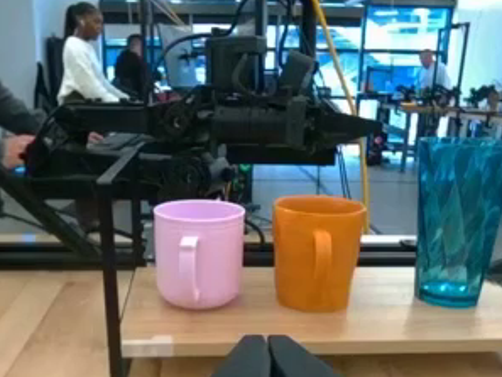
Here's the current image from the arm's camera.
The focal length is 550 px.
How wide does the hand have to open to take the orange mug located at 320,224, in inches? 3 inches.
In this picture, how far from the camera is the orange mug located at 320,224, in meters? 0.49 meters.
